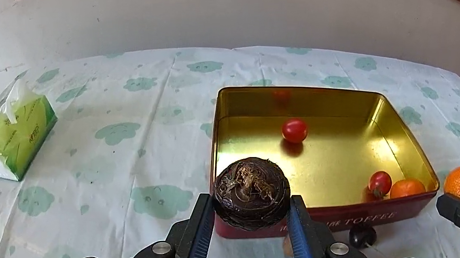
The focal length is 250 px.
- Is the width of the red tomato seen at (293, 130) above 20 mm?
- Yes
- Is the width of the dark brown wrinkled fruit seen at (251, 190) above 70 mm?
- No
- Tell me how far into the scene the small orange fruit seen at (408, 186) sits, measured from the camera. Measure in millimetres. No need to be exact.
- 218 mm
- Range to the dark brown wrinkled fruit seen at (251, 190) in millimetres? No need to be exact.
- 112 mm
